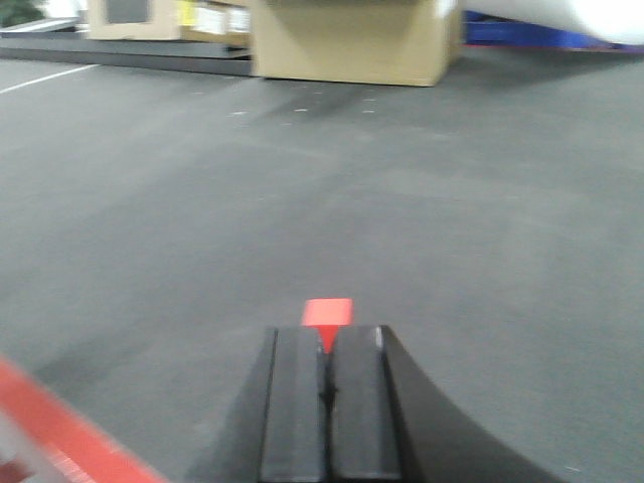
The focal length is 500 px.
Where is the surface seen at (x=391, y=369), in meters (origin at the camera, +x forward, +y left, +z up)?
(0.100, -0.014, -0.029)

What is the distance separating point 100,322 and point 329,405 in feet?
1.568

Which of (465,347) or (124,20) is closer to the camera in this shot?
(465,347)

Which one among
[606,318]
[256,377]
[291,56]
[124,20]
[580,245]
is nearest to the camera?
[256,377]

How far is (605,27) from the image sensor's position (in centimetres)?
96.7

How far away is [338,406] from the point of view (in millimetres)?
92

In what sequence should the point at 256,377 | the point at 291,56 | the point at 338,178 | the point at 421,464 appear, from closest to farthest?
the point at 421,464, the point at 256,377, the point at 338,178, the point at 291,56

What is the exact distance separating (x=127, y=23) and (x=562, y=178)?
1.143 m

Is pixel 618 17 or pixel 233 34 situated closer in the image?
pixel 618 17

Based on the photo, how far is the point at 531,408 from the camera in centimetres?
37.2

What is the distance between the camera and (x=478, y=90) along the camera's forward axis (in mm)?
1005

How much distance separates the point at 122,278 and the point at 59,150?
528 millimetres

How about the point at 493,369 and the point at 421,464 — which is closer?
the point at 421,464

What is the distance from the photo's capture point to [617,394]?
374mm

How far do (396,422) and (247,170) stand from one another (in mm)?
734

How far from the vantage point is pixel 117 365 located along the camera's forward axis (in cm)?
45.3

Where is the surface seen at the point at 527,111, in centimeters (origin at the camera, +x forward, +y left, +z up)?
(88.1, -35.9, 19.9)

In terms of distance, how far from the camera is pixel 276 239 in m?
0.609

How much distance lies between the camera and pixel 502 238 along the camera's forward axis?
0.562 meters

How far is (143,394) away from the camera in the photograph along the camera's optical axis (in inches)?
16.53

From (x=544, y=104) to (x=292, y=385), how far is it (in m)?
0.933

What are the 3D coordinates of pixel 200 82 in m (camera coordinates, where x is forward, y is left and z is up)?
(1.293, 0.315, 0.368)

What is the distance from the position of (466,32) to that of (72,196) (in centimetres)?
106.0
